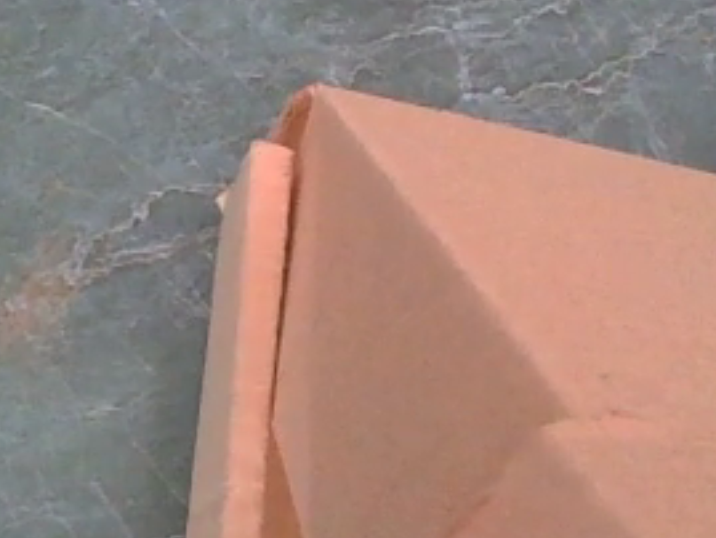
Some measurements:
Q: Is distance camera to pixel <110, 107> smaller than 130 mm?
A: No.
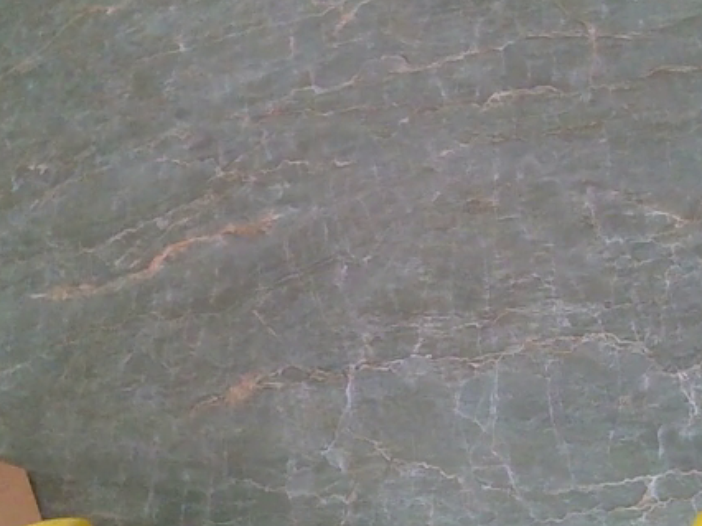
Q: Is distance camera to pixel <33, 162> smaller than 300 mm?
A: No.
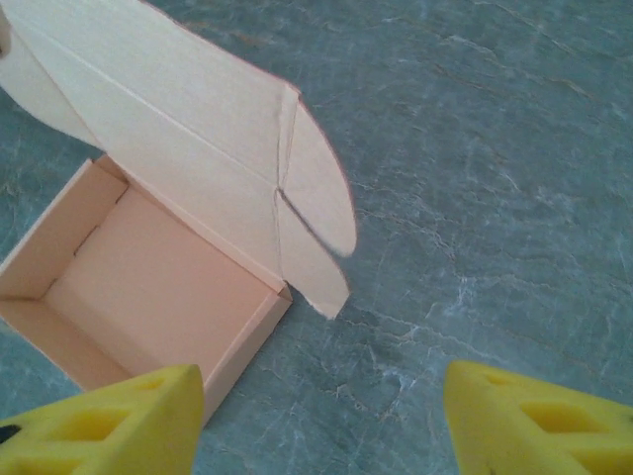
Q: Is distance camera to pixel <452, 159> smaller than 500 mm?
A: Yes.
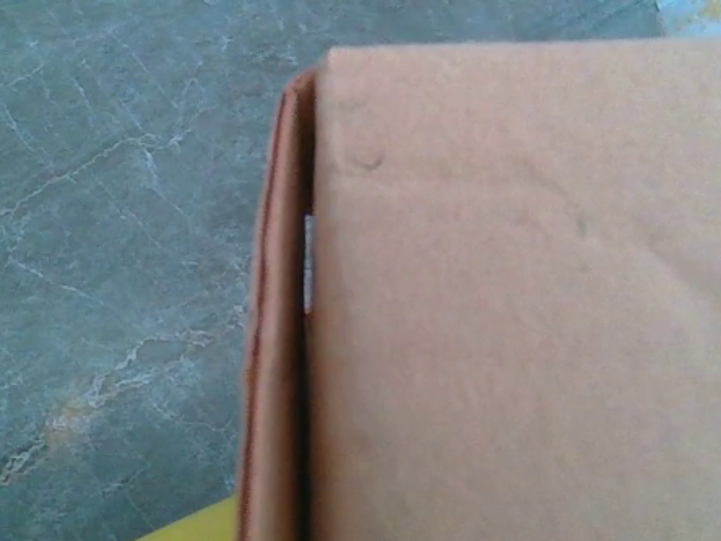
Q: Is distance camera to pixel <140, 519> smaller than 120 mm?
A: No.
